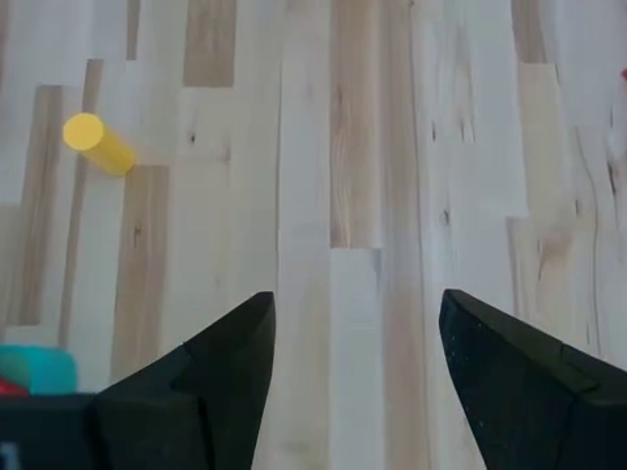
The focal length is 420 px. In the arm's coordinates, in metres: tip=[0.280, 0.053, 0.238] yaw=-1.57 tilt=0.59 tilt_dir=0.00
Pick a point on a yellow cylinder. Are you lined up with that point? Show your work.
Yellow cylinder: at (92, 137)
Spot straight below the gripper: (328, 331)
Gap right in the picture ≈ -0.176 m
Gap up in the picture ≈ 0.136 m
Picture right, in the arm's axes = (cos(yaw), sin(yaw)) = (cos(-1.57), sin(-1.57)) = (0.001, -1.000)
Picture up, in the arm's axes = (-sin(yaw), cos(yaw)) = (1.000, 0.001)
Move = gap right × picture right + gap up × picture up = -0.176 × (0.001, -1.000) + 0.136 × (1.000, 0.001) = (0.136, 0.176) m
Target = tip + move = (0.280, 0.053) + (0.136, 0.176) = (0.416, 0.229) m
Length of the move = √(0.136² + 0.176²) = 0.222 m
Lined up (within 0.02 m)? 0.222 ≥ 0.02, so no
